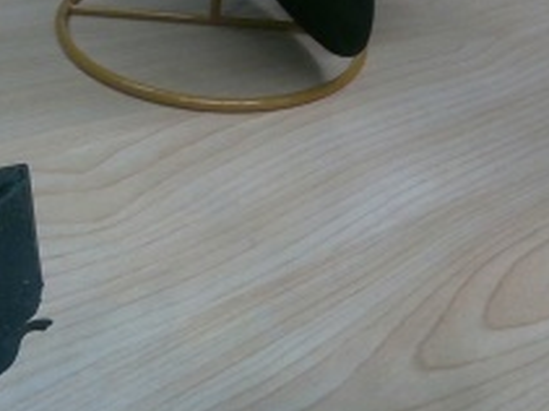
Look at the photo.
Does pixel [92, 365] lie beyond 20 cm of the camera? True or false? false
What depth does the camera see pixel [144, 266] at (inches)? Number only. 6.8
